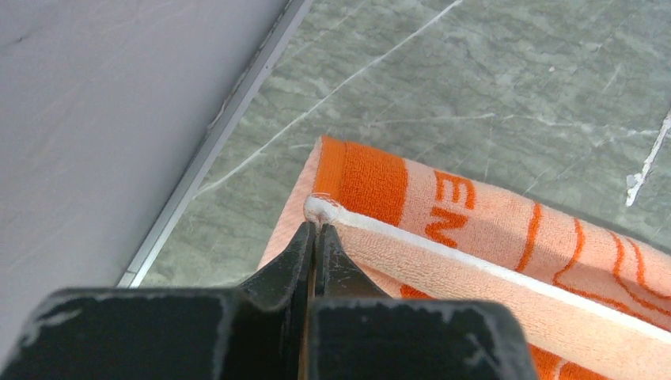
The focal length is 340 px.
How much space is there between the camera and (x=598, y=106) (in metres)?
0.26

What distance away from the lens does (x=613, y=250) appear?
0.712 feet

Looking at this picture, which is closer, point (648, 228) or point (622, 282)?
point (622, 282)

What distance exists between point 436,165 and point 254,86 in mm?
148

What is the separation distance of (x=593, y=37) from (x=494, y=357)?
32.8 cm

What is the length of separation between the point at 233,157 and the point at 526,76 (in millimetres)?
226

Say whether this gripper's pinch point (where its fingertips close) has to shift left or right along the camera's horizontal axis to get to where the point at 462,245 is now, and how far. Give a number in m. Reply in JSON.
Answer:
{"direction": "right", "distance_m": 0.085}

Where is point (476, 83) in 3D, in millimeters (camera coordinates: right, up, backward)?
(106, 81, -254)

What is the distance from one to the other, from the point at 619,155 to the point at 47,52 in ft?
1.12

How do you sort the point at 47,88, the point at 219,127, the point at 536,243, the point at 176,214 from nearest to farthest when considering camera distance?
the point at 47,88 → the point at 536,243 → the point at 176,214 → the point at 219,127

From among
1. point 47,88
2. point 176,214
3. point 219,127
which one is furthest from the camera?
point 219,127

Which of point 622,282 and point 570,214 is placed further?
point 570,214

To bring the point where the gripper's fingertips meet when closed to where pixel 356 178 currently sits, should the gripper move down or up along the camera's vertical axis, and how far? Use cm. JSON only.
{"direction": "up", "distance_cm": 2.6}

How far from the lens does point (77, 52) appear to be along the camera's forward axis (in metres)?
0.13

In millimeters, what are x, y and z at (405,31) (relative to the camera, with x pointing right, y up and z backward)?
(53, 121, -256)

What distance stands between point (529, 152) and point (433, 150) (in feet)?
0.24

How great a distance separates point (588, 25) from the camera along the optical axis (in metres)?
0.26

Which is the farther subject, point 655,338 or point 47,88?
point 655,338

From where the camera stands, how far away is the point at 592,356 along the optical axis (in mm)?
176

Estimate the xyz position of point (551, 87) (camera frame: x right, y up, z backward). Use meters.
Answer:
(0.165, 0.079, -0.257)

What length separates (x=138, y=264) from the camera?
0.27 metres

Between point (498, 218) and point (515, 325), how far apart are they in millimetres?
200

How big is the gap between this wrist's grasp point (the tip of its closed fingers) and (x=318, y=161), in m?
0.07

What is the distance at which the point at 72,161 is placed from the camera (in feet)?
0.50

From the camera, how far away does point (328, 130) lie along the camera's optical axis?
0.24 metres

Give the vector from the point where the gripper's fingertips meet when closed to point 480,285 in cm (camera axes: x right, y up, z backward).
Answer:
(7.6, -2.7, -1.3)

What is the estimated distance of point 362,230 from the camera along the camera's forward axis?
6.15 inches
